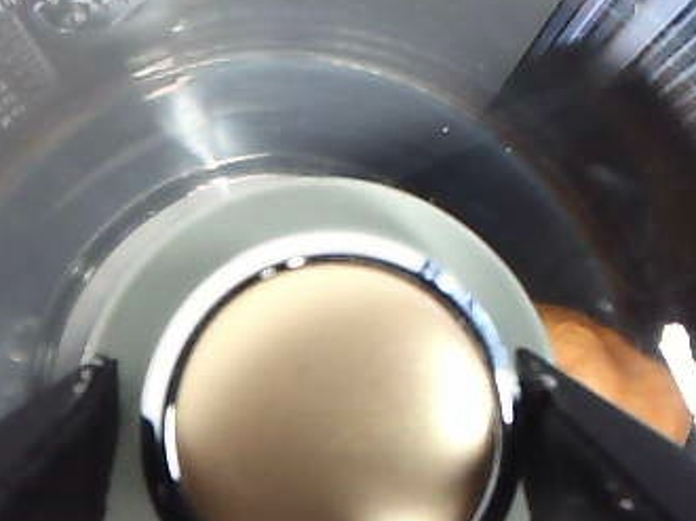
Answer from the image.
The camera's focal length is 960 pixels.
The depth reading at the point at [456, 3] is 20.1cm.
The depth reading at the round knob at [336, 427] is 11.5cm.
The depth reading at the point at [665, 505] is 9.2cm.
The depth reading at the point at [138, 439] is 12.2cm.
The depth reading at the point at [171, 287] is 12.5cm.
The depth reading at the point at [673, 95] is 19.9cm.
